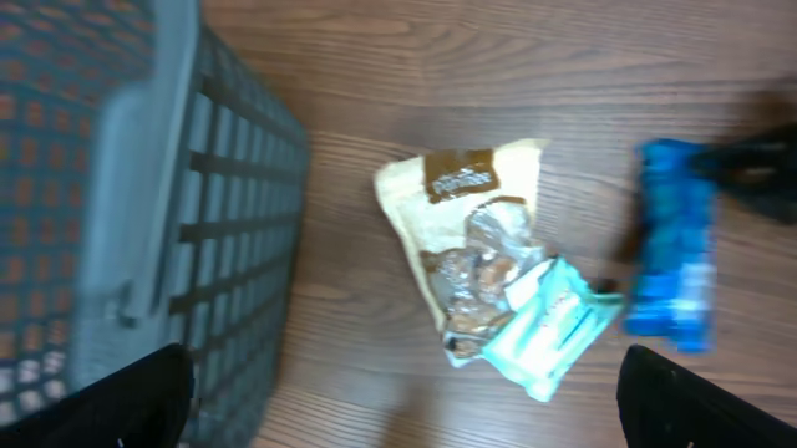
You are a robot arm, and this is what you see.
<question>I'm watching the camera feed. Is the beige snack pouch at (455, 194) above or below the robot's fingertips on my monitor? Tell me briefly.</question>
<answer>The beige snack pouch at (455, 194) appears above the robot's fingertips in the image.</answer>
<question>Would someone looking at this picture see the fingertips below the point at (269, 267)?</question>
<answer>Yes.</answer>
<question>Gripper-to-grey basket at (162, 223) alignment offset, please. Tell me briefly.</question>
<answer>Go 0.089 metres left and 0.007 metres up.</answer>
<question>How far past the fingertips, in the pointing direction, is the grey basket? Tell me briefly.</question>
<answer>Still 0.065 metres.</answer>
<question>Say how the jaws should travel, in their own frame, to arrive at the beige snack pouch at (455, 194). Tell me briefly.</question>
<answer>Shift 0.050 metres right, 0.066 metres down and 0.275 metres forward.</answer>
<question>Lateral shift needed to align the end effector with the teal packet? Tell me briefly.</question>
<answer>Looks like 0.152 metres right.</answer>
